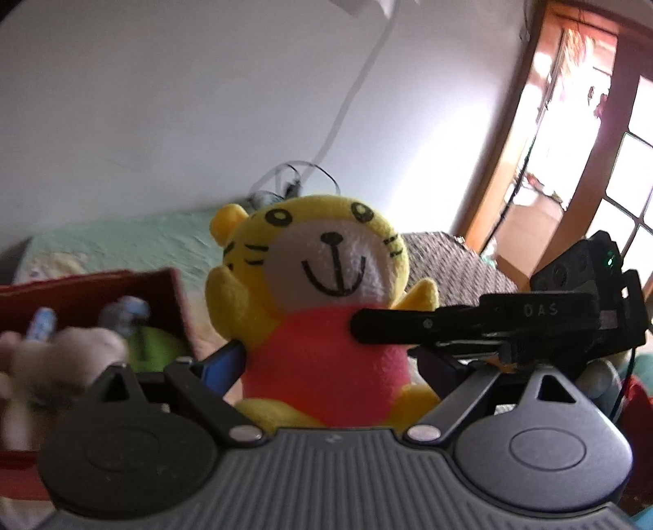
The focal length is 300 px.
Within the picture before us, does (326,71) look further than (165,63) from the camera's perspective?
Yes

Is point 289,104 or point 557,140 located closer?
point 289,104

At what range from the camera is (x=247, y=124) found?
2.042ft

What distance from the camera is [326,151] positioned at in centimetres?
78.9

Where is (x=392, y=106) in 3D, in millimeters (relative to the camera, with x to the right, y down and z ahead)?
(166, -498, 811)

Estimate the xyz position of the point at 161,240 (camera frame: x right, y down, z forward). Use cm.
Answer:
(-35.8, -6.2, 54.5)

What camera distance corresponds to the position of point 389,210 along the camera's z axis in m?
1.08

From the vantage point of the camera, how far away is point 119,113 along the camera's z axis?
43.2 cm

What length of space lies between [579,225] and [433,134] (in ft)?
2.63

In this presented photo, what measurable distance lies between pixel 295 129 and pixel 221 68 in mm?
253

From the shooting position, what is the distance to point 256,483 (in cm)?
4.5

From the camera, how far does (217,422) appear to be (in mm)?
62

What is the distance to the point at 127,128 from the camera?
461 mm

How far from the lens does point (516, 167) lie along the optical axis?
1352 mm

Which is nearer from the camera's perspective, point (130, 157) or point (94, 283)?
point (94, 283)

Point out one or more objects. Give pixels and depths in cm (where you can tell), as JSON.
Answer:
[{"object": "dark woven basket", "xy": [453, 265], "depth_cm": 108.7}, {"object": "beige plush", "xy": [69, 358]}, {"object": "wooden door", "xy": [590, 183], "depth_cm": 94.1}, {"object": "green patterned sheet", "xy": [134, 240], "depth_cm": 51.8}, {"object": "yellow tiger plush", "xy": [322, 310]}, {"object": "red fabric bin", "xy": [102, 293], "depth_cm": 25.7}]

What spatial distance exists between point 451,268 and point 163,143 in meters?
0.99

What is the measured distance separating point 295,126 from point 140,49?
16.96 inches
